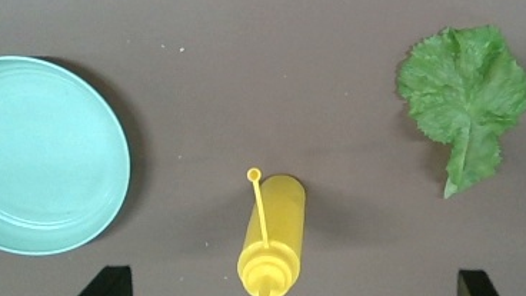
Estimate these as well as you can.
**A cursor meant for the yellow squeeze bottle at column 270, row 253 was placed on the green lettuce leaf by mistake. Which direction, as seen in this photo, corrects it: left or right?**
left

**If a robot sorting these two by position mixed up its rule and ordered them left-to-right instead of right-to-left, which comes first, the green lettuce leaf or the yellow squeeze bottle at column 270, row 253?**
the yellow squeeze bottle

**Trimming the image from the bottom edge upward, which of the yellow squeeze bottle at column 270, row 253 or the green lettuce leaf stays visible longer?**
the green lettuce leaf

